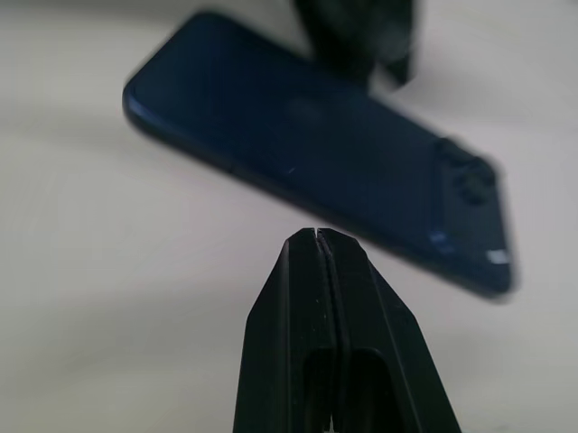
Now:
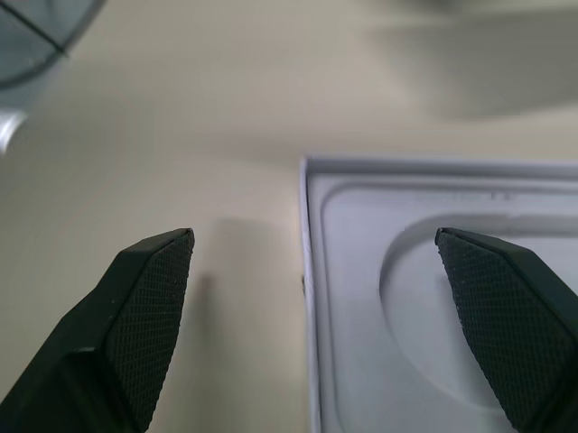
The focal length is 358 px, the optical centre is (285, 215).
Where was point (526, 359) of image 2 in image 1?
on the gripper
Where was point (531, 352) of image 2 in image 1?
on the gripper
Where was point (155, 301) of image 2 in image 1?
on the gripper
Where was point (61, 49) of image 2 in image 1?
out of view
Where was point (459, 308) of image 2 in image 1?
on the gripper
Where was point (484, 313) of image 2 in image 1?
on the gripper
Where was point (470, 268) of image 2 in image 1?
on the gripper
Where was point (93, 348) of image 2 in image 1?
on the gripper
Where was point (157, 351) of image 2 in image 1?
on the gripper
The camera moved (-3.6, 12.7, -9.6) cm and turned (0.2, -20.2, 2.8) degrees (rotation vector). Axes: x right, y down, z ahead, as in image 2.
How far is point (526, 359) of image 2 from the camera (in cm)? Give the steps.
In image 1: it moves with the camera, so can't triangulate
Depth: about 6.4 cm
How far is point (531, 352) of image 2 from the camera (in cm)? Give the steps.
In image 1: it moves with the camera, so can't triangulate
Depth: about 6.3 cm
